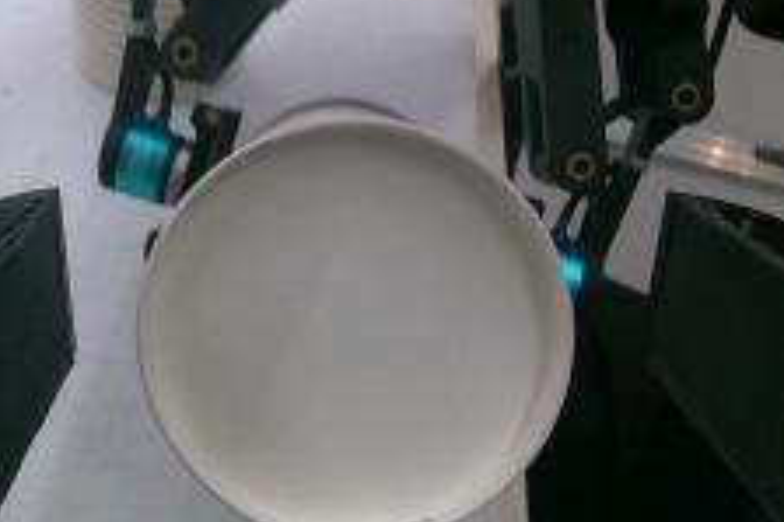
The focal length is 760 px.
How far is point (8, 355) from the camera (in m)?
0.09
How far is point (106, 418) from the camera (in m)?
0.22
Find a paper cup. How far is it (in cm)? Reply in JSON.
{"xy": [355, 331], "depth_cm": 9.9}
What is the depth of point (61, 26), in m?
0.33
